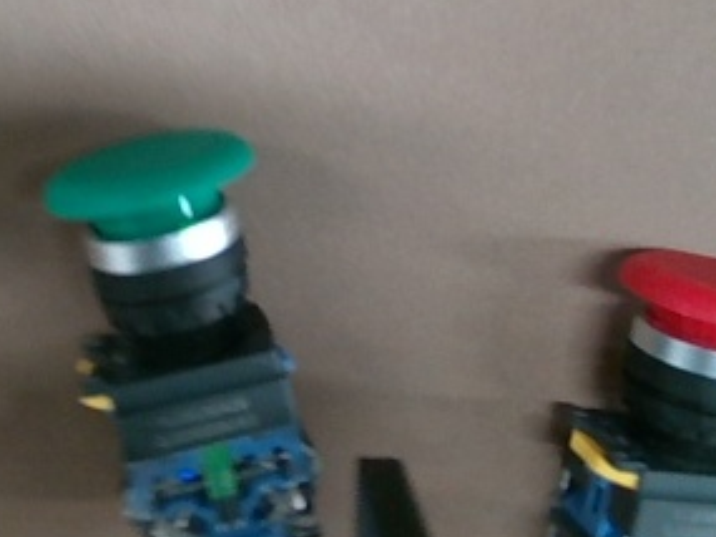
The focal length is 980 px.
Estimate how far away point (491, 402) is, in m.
0.212
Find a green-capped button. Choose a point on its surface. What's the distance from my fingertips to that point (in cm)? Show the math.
Where the fingertips would meet: at (171, 505), depth ≈ 16.4 cm
Green-capped button: at (159, 184), depth ≈ 17.0 cm
Ahead = object depth - fingertip depth = 17.0 - 16.4 = 0.6 cm
Right of the fingertips ≈ -0.2 cm
Down from the fingertips ≈ -5.4 cm
Distance = sqrt(ahead^2 + right^2 + down^2) = sqrt(0.6^2 + (-0.2)^2 + (-5.4)^2) = 5.4 cm
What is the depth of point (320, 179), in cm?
20.2
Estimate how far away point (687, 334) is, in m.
0.195
